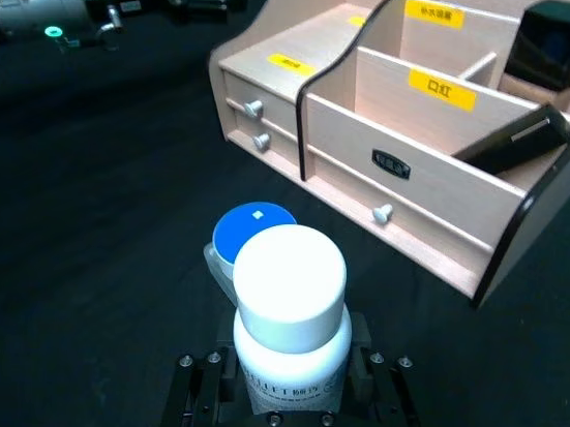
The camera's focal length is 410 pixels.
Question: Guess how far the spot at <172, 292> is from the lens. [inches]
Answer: ~11.7 in

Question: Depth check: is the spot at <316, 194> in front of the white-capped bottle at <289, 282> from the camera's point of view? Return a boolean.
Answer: false

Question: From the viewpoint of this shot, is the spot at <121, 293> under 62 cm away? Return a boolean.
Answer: true

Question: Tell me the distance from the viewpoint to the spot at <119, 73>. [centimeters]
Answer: ~54.0 cm

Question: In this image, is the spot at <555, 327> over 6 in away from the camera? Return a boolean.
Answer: true

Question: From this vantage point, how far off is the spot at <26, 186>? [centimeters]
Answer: ~39.2 cm

